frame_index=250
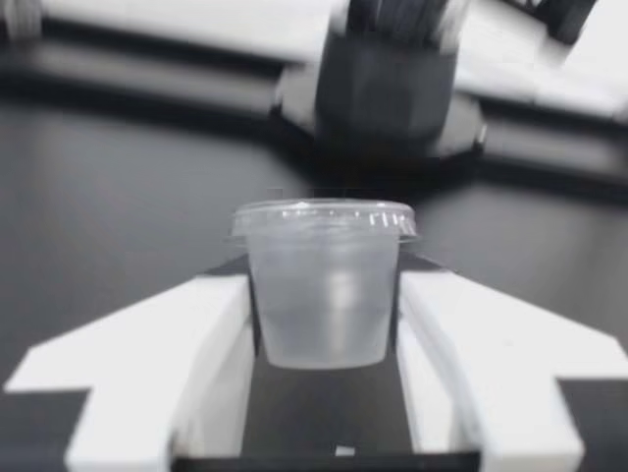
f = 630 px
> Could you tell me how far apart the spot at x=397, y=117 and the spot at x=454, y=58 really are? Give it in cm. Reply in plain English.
Estimated: 7.0 cm.
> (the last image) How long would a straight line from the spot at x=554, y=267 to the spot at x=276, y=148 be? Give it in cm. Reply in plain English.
The distance is about 25.2 cm.
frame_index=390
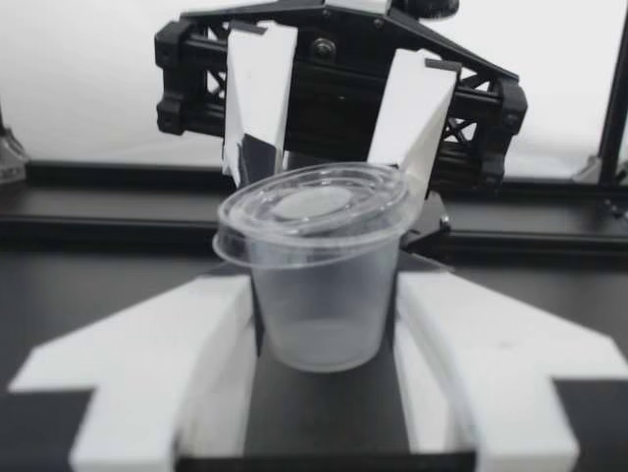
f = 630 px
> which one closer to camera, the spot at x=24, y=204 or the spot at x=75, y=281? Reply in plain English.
The spot at x=75, y=281, I think.
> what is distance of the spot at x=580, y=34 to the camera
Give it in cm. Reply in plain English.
Close to 72.3 cm.
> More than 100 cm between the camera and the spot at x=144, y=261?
No
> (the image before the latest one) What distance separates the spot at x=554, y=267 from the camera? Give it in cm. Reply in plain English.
Estimated at 44.7 cm.
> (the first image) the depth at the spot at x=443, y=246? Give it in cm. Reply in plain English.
It's 45.0 cm away.
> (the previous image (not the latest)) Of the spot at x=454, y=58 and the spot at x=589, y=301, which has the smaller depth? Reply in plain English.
The spot at x=589, y=301 is in front.
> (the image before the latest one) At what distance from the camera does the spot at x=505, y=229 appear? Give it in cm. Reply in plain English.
Depth: 48.2 cm.
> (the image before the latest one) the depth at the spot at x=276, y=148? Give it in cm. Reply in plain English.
It's about 54.9 cm away.
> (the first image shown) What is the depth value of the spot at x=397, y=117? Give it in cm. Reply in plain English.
54.3 cm.
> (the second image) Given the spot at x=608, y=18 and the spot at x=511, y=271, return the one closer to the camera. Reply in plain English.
That would be the spot at x=511, y=271.
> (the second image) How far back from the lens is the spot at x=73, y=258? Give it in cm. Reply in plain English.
Roughly 57.8 cm.
